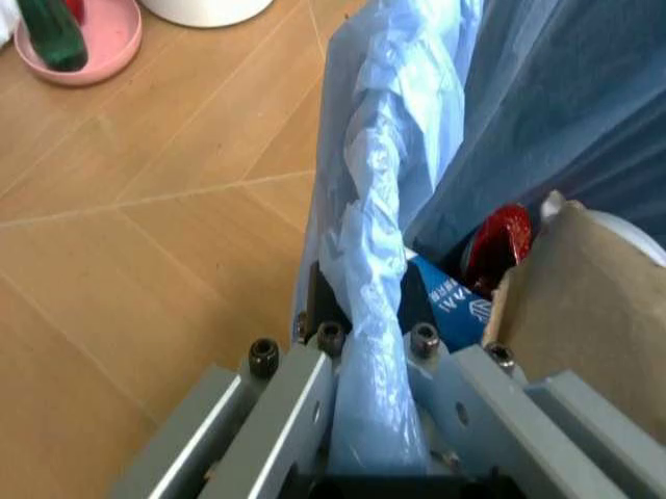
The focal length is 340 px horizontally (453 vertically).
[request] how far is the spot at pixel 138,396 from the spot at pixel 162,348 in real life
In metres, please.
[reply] 0.050 m
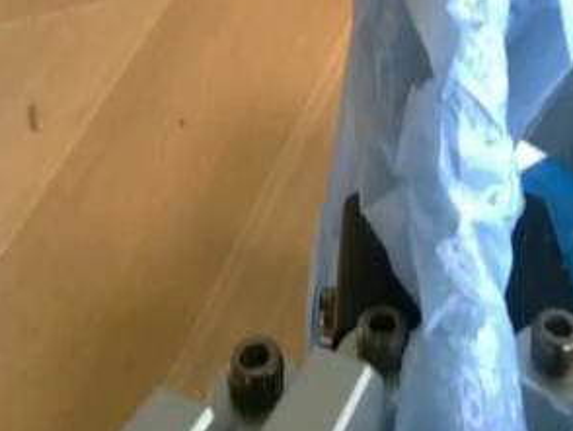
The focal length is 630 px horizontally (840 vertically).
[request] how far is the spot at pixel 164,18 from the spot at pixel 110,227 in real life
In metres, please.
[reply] 0.147 m
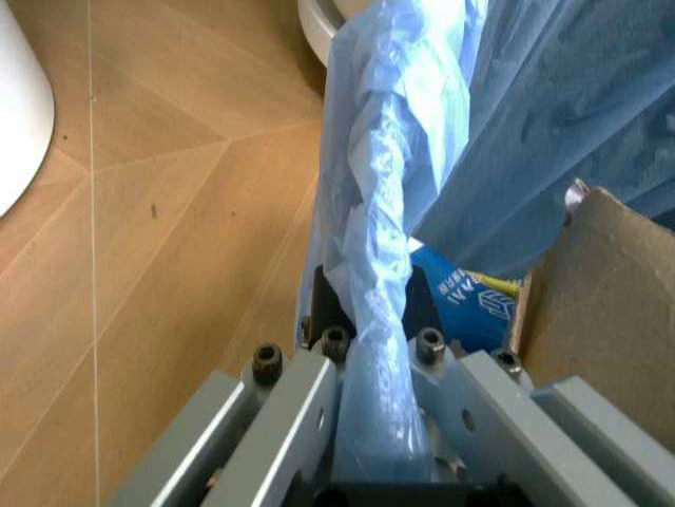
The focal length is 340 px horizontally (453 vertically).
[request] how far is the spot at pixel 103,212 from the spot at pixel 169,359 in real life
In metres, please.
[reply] 0.193 m
